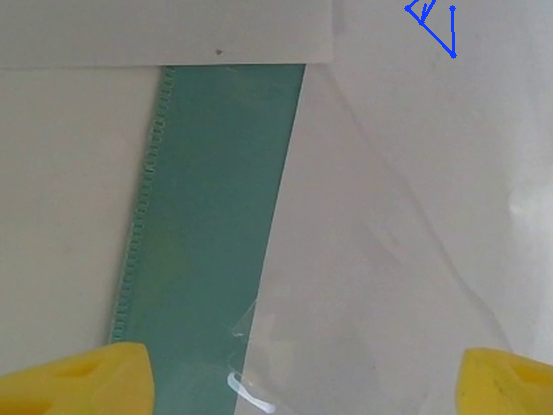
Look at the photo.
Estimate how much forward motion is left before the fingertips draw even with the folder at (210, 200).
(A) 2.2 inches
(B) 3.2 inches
(A) 2.2 inches
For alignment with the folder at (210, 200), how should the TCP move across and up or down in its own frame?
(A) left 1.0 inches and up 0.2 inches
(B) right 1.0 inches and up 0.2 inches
(A) left 1.0 inches and up 0.2 inches
